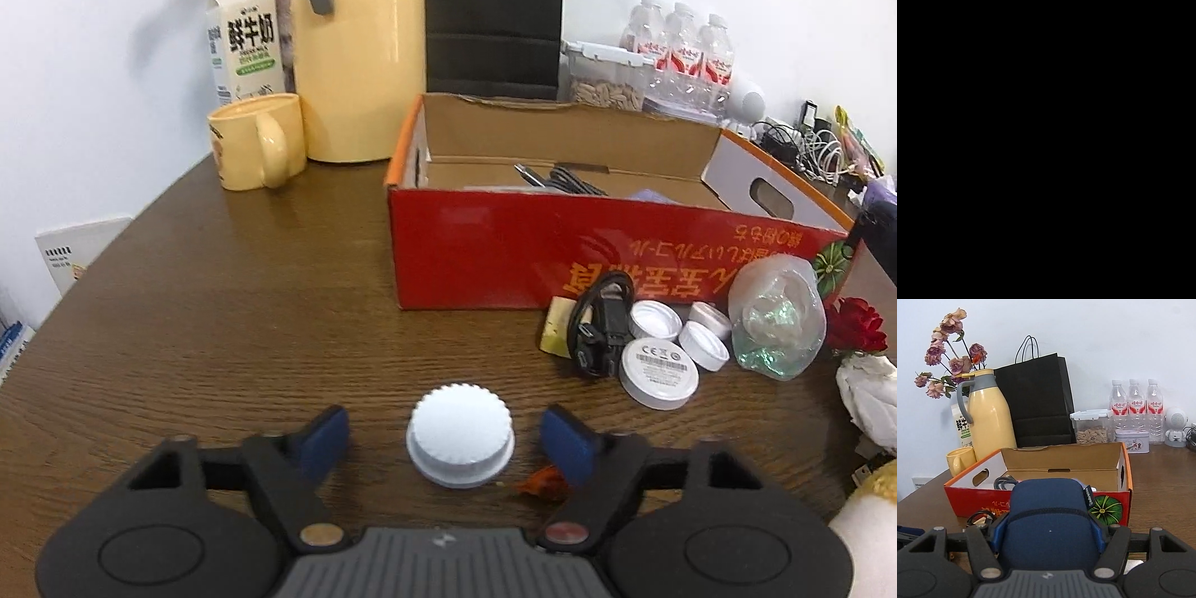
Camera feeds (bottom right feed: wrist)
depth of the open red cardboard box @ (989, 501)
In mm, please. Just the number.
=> 298
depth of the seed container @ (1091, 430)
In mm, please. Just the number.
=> 575
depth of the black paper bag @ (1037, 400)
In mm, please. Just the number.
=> 625
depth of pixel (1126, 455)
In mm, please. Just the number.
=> 338
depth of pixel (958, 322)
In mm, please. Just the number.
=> 436
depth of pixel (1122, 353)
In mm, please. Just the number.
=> 587
